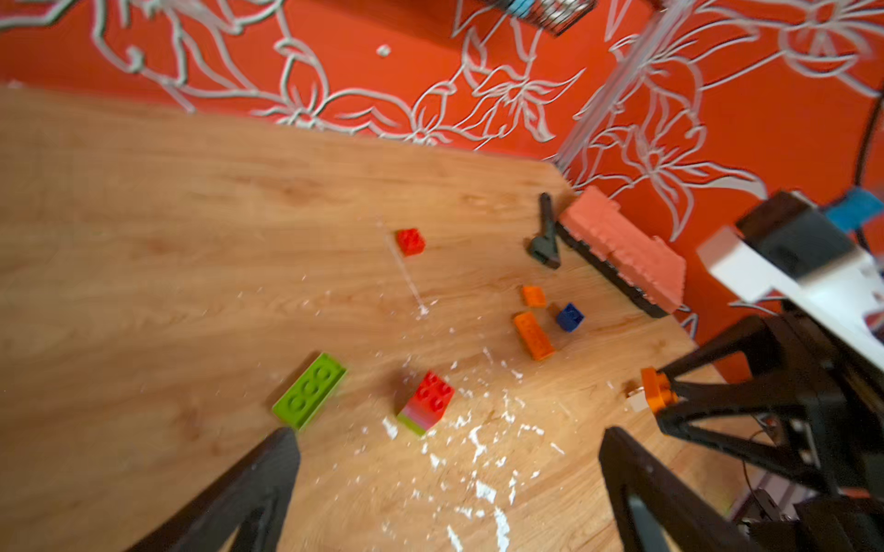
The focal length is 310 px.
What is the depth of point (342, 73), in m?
0.529
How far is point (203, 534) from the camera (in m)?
0.064
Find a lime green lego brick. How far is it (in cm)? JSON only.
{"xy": [296, 407], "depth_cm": 28.2}
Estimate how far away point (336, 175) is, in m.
0.502
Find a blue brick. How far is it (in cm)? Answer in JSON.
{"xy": [569, 319], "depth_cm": 47.8}
